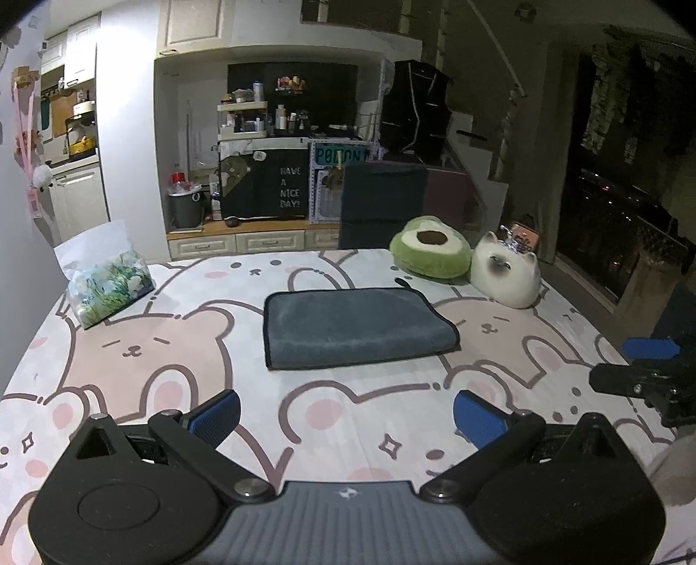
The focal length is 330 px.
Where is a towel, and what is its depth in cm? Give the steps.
Location: (357, 328)
Opposite edges: (262, 334), (442, 315)
Size in pixels = √((442 - 262)² + (334 - 315)²) = 181 px
Actual size ≈ 30.1 cm
Distance = focal length · actual size / size in pixels = 330 · 30.1 / 181 = 54.9 cm
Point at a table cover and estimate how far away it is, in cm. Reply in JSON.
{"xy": [348, 417], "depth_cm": 39.6}
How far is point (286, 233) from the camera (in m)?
2.187
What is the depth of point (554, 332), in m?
0.572
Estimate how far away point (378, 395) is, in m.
0.428
